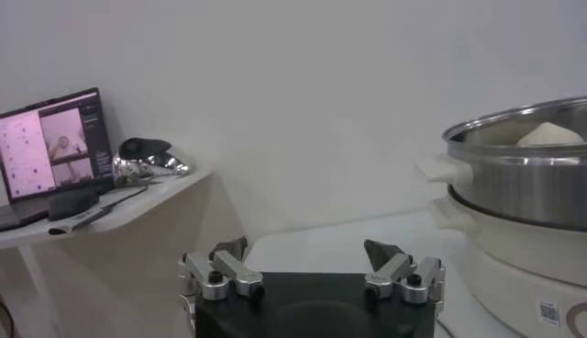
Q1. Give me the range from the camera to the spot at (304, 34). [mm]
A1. 670 mm.

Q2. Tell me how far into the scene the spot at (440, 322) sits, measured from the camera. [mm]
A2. 375 mm.

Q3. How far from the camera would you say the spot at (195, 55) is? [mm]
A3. 722 mm.

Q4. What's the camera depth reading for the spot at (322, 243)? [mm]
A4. 658 mm.

